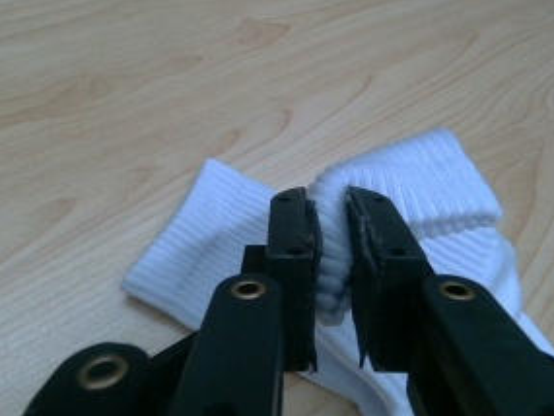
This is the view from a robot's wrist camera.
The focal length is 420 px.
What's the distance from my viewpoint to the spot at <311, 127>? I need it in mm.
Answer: 227 mm
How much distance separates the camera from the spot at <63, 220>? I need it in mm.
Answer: 174 mm
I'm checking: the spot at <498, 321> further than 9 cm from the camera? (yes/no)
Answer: no
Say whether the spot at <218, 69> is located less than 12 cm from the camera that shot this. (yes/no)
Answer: no
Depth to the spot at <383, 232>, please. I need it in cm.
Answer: 8 cm
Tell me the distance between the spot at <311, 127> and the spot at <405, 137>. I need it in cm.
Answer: 5 cm
